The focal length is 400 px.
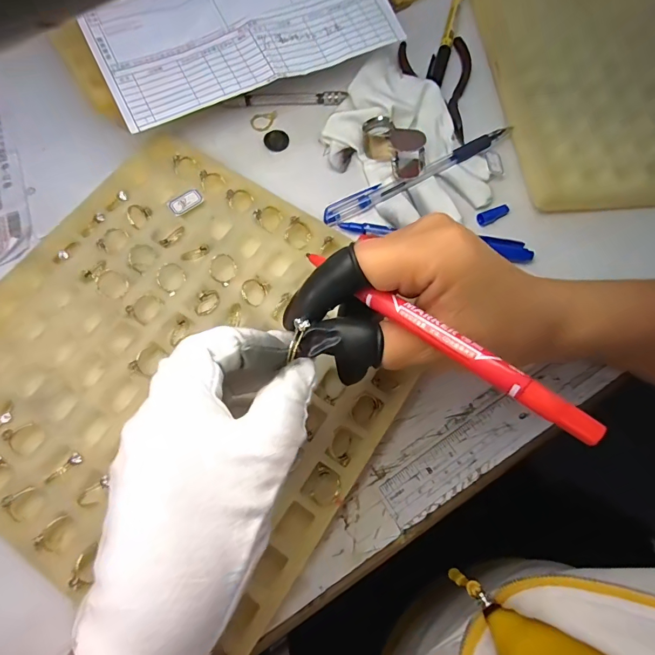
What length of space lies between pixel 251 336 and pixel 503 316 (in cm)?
10.3

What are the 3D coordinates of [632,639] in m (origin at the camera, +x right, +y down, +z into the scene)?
(0.122, 0.125, 0.160)

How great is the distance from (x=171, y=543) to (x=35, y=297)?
0.220m

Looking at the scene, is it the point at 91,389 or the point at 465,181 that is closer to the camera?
the point at 91,389

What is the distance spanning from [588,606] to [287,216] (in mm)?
268

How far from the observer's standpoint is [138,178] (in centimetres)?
29.0

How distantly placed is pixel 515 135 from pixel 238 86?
0.211 m

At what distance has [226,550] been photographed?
12.9cm

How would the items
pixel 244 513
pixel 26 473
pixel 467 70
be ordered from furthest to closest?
pixel 467 70
pixel 26 473
pixel 244 513

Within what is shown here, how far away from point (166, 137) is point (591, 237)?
0.325 m

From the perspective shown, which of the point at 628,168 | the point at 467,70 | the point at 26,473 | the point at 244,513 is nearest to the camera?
the point at 244,513

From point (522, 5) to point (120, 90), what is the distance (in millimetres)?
338

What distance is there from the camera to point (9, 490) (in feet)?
0.730

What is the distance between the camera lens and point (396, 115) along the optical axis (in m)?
0.299

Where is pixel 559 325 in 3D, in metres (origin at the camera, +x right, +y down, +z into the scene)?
(0.103, -0.001, 0.178)

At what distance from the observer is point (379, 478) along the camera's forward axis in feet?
0.791

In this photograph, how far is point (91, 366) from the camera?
250 millimetres

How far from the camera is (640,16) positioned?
1.122ft

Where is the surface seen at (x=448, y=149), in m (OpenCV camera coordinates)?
(0.094, -0.138, 0.310)

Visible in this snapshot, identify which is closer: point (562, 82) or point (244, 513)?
point (244, 513)

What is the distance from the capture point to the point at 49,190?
306mm

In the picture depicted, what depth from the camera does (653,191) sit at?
29.3cm

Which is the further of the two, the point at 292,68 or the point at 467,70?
the point at 467,70
